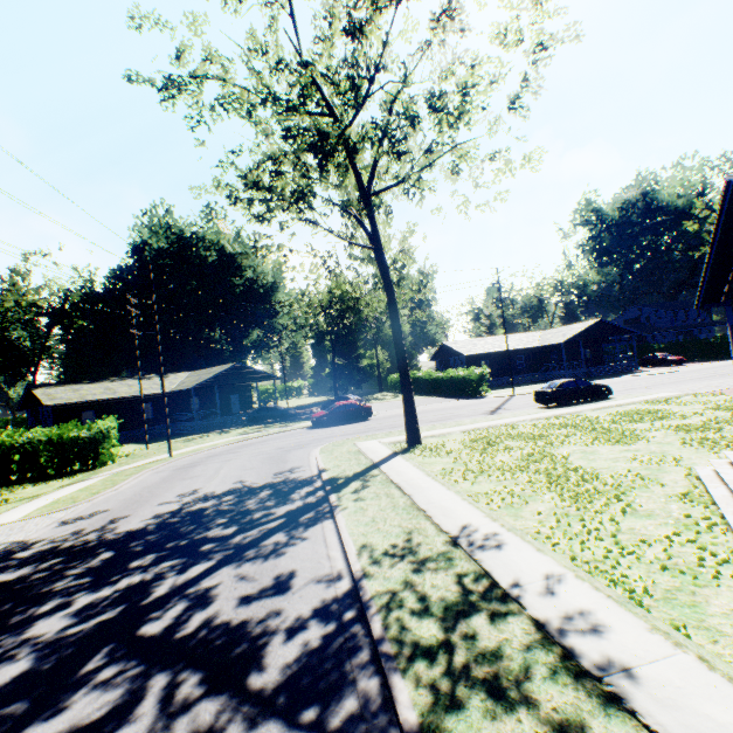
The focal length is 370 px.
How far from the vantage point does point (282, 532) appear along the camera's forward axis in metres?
9.32

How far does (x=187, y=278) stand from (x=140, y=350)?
11963 millimetres

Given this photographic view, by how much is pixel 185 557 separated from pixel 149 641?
2.97m

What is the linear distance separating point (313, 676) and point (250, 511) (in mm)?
7123

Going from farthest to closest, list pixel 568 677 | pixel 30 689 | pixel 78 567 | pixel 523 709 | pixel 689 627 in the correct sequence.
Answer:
pixel 78 567
pixel 30 689
pixel 689 627
pixel 568 677
pixel 523 709

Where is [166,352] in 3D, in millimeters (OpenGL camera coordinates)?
(-27907, 1920, -51999)

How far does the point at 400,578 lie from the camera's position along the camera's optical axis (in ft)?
21.1

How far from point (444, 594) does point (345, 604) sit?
5.26ft

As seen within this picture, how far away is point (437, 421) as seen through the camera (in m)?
24.5

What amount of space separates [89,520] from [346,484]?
27.8 ft

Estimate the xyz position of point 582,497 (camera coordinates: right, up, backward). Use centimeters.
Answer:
(520, -316, -905)

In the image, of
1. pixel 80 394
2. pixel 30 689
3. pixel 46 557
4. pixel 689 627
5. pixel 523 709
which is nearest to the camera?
pixel 523 709

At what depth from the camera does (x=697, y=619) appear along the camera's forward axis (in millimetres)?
4821

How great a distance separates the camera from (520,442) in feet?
50.2

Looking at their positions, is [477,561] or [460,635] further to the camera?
[477,561]

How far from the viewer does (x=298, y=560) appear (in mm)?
7751

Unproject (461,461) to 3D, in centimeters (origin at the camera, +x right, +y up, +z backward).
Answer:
(350, -352, -1391)

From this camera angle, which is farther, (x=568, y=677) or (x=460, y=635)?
(x=460, y=635)

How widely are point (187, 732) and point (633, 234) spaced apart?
96.5 m

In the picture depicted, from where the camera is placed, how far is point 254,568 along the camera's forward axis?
762 centimetres

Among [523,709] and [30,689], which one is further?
[30,689]

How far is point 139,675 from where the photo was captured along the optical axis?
503 cm

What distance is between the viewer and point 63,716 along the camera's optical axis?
451 centimetres
